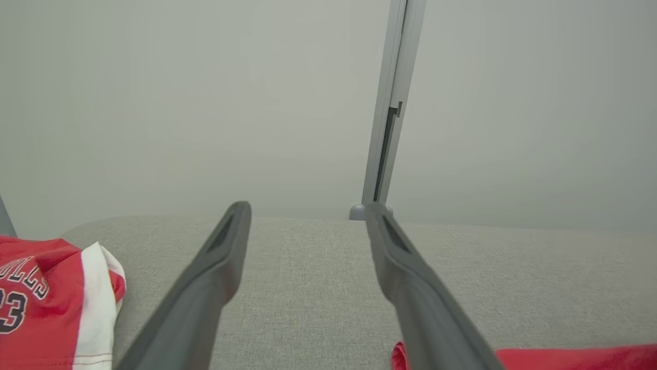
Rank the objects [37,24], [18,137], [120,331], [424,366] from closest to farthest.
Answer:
[424,366]
[120,331]
[37,24]
[18,137]

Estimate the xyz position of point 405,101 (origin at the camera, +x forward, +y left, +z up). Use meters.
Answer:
(0.678, -0.170, 0.184)

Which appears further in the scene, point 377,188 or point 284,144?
point 377,188

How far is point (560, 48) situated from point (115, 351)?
881 millimetres

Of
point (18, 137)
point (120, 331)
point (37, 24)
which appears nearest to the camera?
point (120, 331)

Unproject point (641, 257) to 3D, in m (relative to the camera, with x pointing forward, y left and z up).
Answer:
(0.423, -0.449, -0.104)

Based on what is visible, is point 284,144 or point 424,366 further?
point 284,144

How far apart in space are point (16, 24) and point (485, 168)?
1.09 meters

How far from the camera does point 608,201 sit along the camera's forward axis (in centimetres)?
79.0

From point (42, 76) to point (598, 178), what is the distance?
1.34 meters

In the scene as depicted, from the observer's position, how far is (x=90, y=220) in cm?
77.5

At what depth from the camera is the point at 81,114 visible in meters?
0.66

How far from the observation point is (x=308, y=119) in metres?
0.68

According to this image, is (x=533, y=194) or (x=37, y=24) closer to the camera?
(x=37, y=24)

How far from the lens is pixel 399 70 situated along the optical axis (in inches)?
25.66

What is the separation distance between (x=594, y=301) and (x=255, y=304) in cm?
35.8

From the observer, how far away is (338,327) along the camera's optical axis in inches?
10.57

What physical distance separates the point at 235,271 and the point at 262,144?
65.0 centimetres

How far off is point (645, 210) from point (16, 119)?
63.76 inches

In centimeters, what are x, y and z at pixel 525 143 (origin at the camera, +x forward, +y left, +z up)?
(72.1, -46.6, 9.9)

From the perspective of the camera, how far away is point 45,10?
0.57 m

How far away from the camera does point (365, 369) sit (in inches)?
9.16

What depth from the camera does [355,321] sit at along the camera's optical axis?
0.28 m
